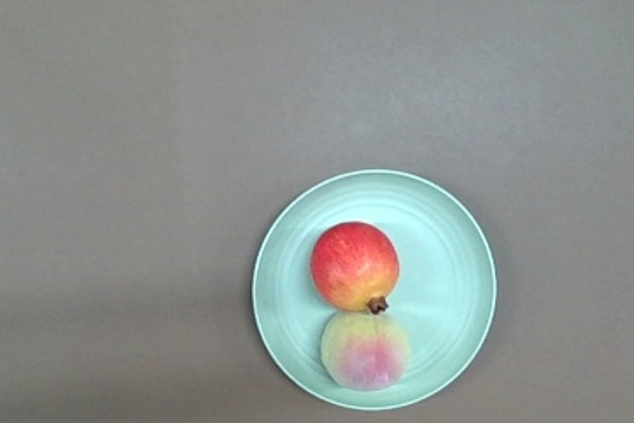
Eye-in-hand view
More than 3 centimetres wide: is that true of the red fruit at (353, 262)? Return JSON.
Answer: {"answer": true}
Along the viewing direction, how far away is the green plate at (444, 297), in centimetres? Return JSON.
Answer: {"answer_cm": 62.9}
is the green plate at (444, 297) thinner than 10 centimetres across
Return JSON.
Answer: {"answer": false}
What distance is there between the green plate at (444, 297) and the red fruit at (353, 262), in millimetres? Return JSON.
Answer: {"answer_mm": 120}
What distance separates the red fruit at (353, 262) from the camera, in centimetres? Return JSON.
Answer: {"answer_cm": 55.5}
